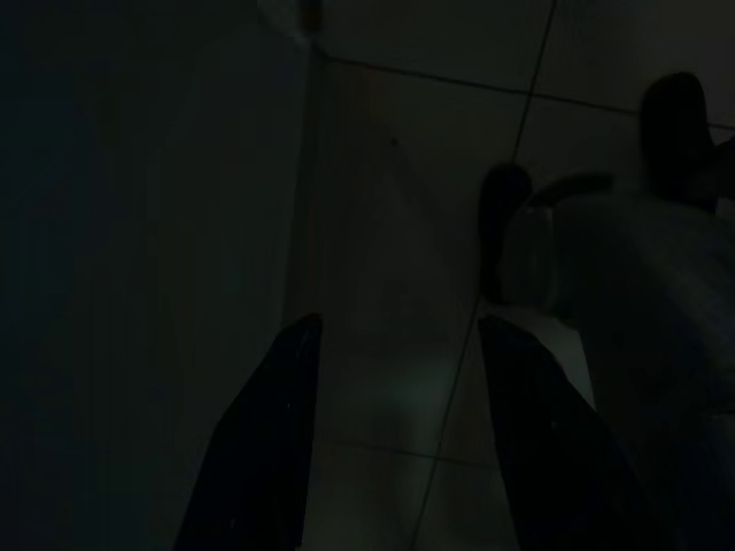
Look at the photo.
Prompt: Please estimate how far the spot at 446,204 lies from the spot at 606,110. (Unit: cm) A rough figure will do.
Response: They're about 23 centimetres apart.

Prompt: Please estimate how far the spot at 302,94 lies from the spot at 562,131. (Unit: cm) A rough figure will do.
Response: They're about 32 centimetres apart.

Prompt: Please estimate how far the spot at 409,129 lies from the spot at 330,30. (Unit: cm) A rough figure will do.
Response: They're about 15 centimetres apart.

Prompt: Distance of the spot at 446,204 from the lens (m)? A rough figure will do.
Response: About 0.60 metres from the camera.

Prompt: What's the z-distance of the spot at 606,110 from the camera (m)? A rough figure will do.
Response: Depth: 0.56 metres.

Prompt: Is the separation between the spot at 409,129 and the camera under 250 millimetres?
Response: No

